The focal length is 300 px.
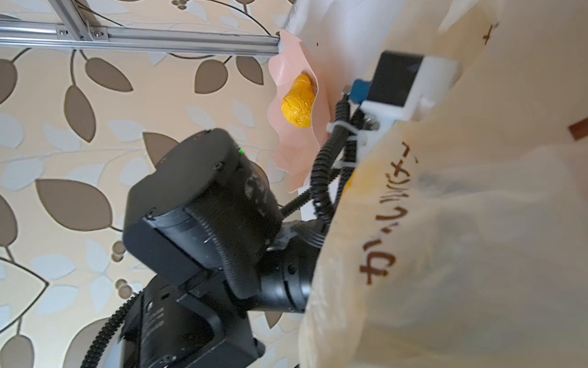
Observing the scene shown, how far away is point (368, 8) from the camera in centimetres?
40.8

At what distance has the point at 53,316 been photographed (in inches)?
25.62

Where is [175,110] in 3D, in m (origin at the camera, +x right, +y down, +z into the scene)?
(-0.297, -0.170, 0.792)

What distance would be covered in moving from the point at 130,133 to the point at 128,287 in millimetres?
338

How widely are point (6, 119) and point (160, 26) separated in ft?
1.24

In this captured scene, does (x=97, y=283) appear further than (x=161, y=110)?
No

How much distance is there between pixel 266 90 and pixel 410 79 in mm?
736

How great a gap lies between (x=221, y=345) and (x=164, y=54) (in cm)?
78.5

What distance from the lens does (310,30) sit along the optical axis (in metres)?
0.60

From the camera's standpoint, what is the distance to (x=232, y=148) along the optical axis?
180 millimetres

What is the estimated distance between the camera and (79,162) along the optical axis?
2.335 feet

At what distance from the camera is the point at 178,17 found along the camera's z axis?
728 millimetres

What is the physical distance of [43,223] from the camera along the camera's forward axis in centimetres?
67.4

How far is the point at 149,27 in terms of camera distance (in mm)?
749

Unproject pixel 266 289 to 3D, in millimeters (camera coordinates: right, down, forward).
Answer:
(-17, 65, 193)

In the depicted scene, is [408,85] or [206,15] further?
[206,15]

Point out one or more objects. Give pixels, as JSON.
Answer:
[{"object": "thin translucent cream-white plastic bag", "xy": [526, 270]}]

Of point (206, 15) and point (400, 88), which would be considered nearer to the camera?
point (400, 88)
